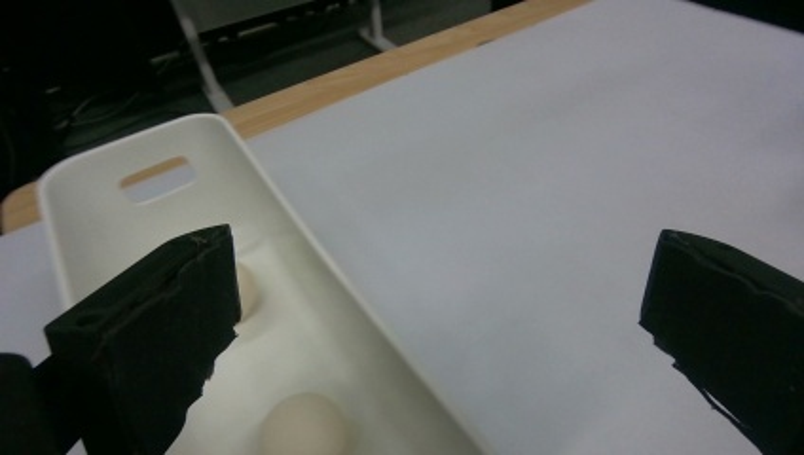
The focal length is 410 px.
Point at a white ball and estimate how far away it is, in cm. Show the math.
Pixel: (306, 429)
Endpoints: (264, 423), (346, 423)
Size in pixels = 346 − 264 = 82 px
Actual size ≈ 4.1 cm
Distance = focal length × actual size ÷ size in pixels = 410 × 4.1 ÷ 82 = 20.5 cm
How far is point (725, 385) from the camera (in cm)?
6.9
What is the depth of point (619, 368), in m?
0.227
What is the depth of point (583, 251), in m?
0.283
